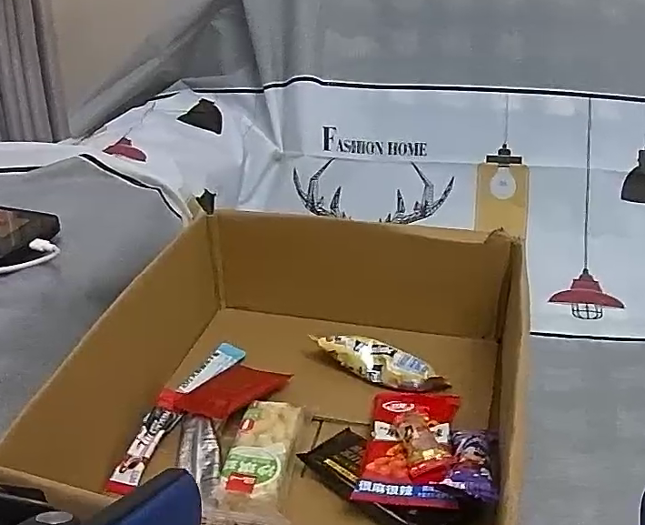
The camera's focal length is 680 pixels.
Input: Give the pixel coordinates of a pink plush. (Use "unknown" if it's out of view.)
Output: unknown
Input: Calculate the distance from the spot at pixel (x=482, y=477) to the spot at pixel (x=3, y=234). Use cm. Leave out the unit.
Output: 40.0
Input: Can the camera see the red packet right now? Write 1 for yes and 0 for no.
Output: 1
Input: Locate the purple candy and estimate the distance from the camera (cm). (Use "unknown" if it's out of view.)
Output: (x=470, y=467), 39.7 centimeters
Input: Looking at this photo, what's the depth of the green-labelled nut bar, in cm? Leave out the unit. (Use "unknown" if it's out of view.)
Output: 43.5
